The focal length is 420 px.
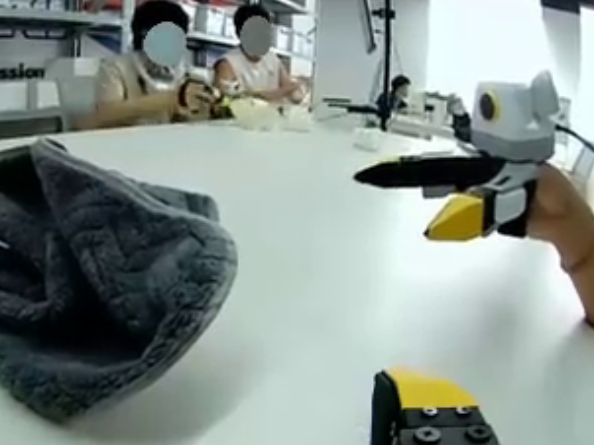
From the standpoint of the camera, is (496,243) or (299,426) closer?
(299,426)

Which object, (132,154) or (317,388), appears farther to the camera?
(132,154)

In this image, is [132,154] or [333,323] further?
[132,154]

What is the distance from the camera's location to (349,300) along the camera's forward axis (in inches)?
12.15

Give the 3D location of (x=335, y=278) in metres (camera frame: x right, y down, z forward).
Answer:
(0.032, 0.045, 0.338)

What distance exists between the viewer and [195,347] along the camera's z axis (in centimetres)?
22.7

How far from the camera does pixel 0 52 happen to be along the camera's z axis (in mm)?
1821

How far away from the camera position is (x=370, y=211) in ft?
1.723

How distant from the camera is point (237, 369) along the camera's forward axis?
0.216 metres

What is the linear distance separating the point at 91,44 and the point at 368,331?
2728 mm

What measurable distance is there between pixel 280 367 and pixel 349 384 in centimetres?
4.0

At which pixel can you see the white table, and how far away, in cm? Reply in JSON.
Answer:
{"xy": [294, 284], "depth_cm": 32.0}

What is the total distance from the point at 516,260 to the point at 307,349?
0.305 metres

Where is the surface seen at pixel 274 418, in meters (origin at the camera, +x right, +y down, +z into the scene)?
(-0.006, 0.093, 0.186)

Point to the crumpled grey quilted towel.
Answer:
(77, 274)

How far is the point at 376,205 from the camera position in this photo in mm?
557

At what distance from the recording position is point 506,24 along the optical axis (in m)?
3.652

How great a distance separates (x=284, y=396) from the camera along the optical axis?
0.660 feet

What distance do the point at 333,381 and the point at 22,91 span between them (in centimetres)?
222.5
